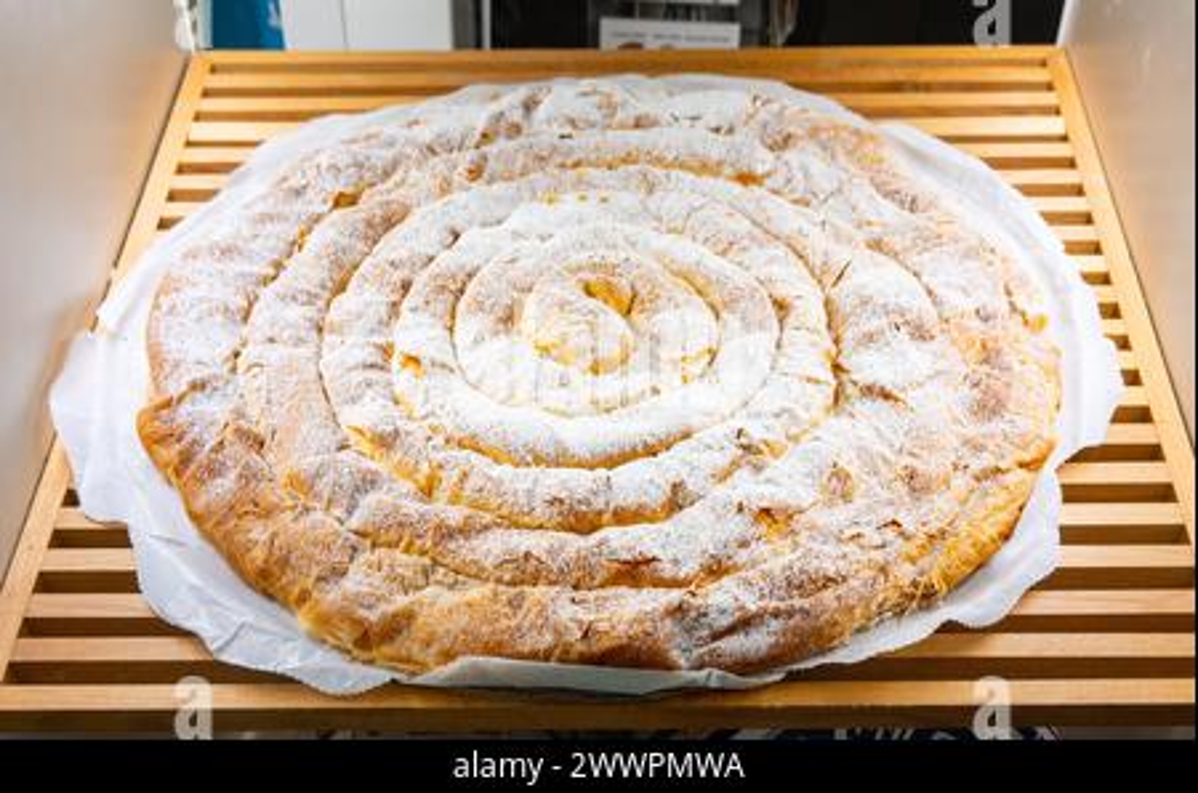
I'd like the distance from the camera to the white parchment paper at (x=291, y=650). Looks like 110.4 cm.
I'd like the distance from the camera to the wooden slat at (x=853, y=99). Looks like 143.5 cm.
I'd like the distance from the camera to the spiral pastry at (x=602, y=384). Looks like 121.5 cm.
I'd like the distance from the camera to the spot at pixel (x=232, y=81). Looks like 145.8 cm.
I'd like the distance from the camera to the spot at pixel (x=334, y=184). Looks like 133.9 cm.
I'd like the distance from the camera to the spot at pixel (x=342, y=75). Looks like 146.7 cm.
